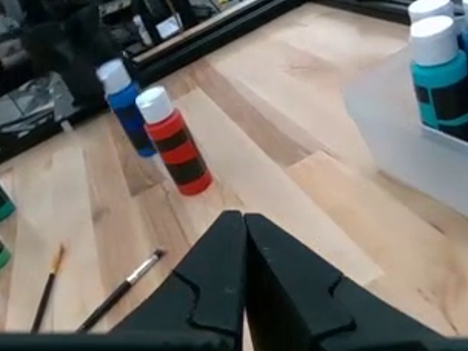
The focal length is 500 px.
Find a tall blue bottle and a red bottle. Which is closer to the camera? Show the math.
Tall blue bottle: pixel (113, 74), depth ≈ 47.7 cm
Red bottle: pixel (168, 130), depth ≈ 42.0 cm
Comparison: 42.0 < 47.7
Closer to the camera: red bottle
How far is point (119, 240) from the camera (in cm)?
44.3
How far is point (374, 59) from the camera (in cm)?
53.1
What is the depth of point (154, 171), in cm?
52.4
